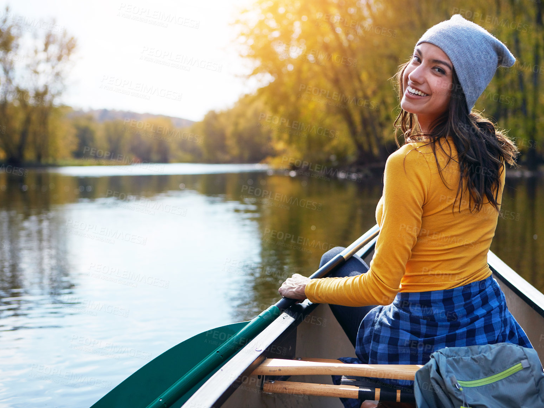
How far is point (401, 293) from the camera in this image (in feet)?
5.30

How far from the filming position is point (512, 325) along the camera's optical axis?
1.64 meters

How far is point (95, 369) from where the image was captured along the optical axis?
3.42 m

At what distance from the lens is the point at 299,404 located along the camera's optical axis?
79.3 inches

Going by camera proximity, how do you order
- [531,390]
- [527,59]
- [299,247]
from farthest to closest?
[527,59], [299,247], [531,390]

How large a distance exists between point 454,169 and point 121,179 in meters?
26.7

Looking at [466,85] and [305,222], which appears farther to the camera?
[305,222]

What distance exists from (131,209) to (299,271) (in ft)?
22.8

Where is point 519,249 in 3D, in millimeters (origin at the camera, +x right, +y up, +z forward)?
(3356, -612, 6661)

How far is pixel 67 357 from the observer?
3.61 m

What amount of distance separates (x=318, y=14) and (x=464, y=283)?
19.1 metres

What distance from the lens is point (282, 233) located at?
26.4 ft

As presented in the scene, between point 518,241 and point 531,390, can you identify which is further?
point 518,241

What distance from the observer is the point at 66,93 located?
39700 mm

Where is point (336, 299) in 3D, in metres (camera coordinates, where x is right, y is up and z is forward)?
(0.22, -0.33, 1.70)

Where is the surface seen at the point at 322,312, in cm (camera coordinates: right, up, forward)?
(24, -51, 234)

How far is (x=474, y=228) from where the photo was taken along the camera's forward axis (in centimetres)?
153

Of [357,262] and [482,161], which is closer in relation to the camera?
[482,161]

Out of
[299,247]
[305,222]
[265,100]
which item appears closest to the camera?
[299,247]

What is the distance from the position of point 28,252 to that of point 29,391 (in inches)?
167

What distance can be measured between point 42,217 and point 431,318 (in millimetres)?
10111

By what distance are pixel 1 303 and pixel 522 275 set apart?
5.35 metres

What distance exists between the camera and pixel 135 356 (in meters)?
3.62
